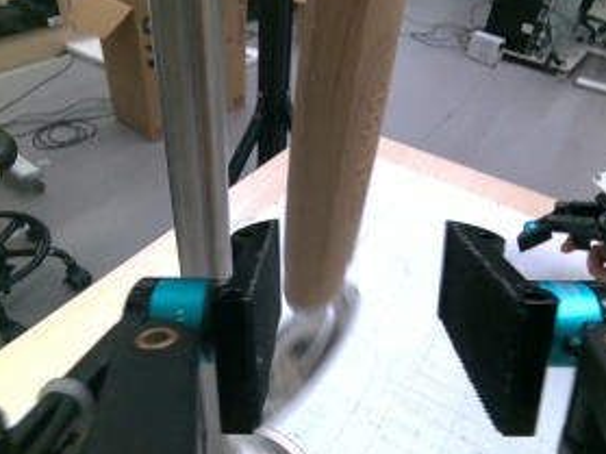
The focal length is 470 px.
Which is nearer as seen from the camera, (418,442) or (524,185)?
(418,442)

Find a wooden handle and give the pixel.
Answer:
(335, 140)

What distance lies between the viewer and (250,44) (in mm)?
2961

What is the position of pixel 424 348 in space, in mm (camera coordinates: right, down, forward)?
(124, 123, 472)

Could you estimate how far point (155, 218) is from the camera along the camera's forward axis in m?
1.60

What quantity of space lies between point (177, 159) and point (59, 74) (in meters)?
2.73

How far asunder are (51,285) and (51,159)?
0.69 meters

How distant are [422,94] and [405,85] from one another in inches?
5.38

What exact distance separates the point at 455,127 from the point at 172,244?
210.0cm

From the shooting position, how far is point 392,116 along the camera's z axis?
2419mm

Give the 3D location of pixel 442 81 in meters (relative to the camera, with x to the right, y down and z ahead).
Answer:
(0.858, -0.898, 2.889)

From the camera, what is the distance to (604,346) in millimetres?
64

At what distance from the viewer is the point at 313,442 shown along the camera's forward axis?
0.39 metres

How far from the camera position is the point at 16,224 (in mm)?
1332

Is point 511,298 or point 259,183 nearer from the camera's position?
point 511,298

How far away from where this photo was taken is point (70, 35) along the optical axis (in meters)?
2.65

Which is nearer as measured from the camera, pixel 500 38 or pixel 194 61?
pixel 194 61

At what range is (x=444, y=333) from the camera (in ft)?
1.61
